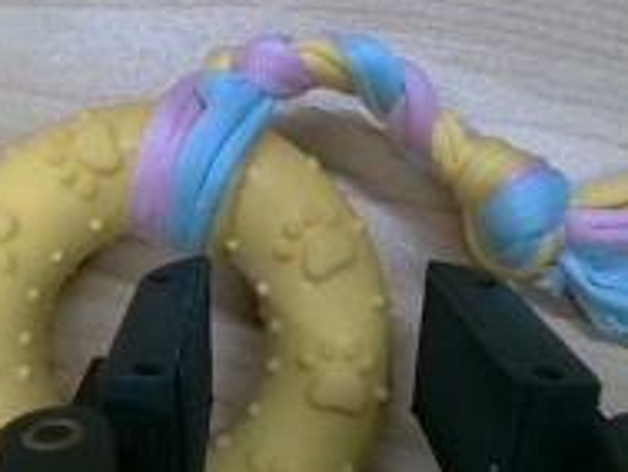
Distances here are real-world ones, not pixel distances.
distance from the point at <347, 427> to the point at <114, 141> is roughly 1.9 inches
The point at <420, 118> has a depth from the camera of 4.2 inches.
When the point at <410, 201> and the point at <347, 427> are compared by distance to the camera, the closer is the point at <347, 427>.
Going straight from the point at <330, 137> to the point at <410, 201> covers 0.7 inches.
In camera coordinates, the point at <114, 141> has a depth of 3.8 inches.
Seen from the camera, the point at <343, 227> lies at a depth of 3.8 inches.
In this photo, of the point at <330, 137> and the point at <436, 430>, the one closer to the camera is the point at <436, 430>.
